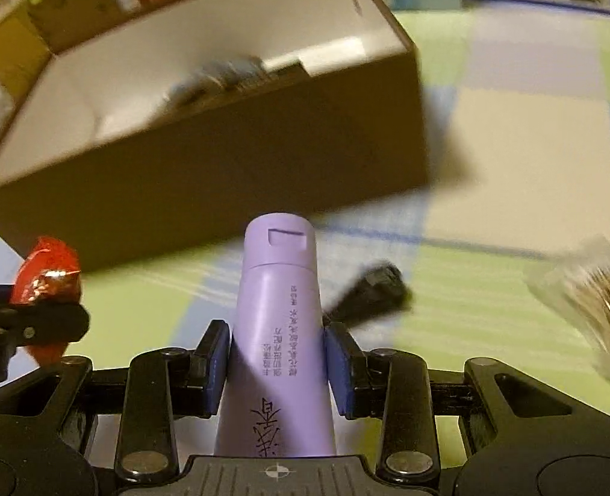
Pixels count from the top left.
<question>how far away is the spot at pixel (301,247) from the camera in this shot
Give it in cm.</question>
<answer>15.0 centimetres</answer>
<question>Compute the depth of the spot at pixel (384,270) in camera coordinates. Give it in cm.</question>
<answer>26.7 centimetres</answer>
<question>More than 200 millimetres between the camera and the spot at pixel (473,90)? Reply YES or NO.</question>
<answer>YES</answer>
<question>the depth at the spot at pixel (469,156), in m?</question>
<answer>0.330 metres</answer>
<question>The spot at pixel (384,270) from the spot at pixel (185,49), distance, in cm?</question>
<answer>34.4 centimetres</answer>
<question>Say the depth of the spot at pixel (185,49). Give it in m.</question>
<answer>0.449 metres</answer>
